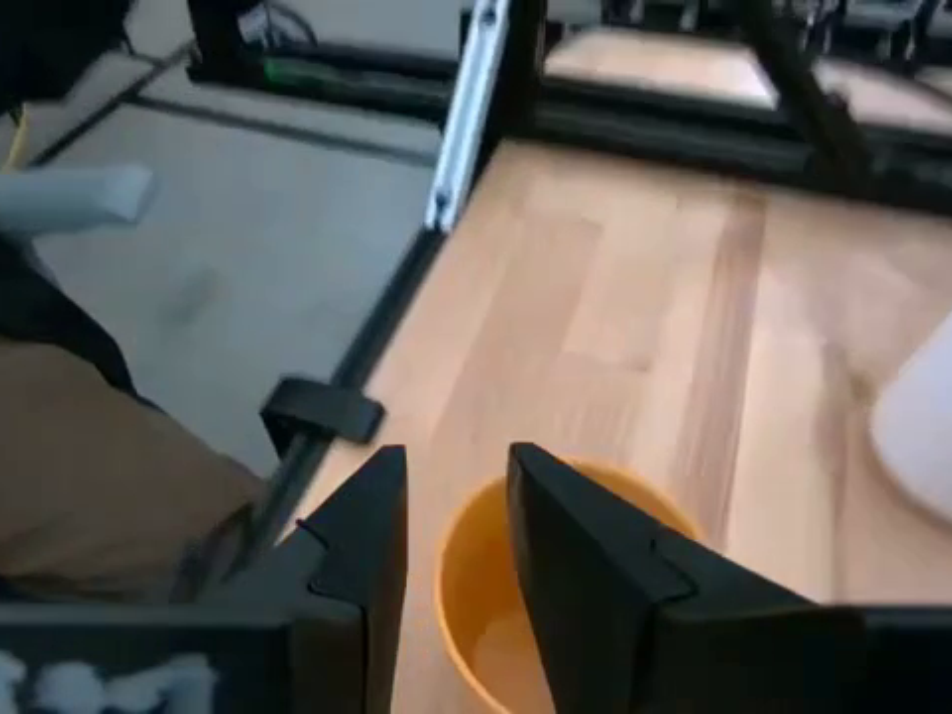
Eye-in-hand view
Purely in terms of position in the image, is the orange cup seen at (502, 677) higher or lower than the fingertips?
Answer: lower
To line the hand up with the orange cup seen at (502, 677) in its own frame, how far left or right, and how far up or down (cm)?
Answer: right by 3.1 cm and down by 14.7 cm
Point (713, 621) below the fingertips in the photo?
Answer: yes
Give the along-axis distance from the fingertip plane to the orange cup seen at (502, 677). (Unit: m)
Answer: around 0.093 m
